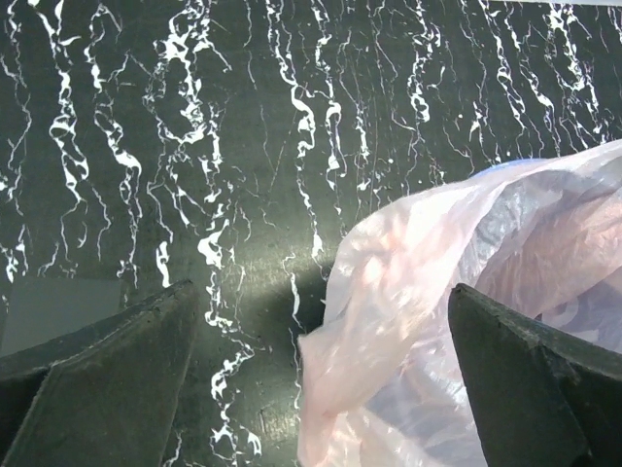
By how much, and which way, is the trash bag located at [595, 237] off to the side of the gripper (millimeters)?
right: 185 millimeters
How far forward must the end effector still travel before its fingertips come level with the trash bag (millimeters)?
about 101 millimeters
